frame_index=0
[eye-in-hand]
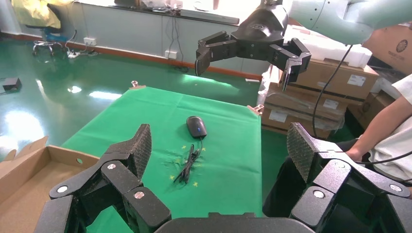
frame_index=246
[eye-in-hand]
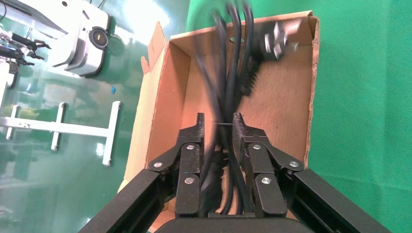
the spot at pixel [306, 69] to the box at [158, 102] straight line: 0.2 m
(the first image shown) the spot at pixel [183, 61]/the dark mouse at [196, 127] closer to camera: the dark mouse at [196, 127]
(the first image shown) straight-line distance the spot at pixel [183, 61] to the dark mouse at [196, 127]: 2.7 m
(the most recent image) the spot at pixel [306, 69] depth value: 0.2 m
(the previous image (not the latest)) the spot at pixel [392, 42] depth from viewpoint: 2.0 m
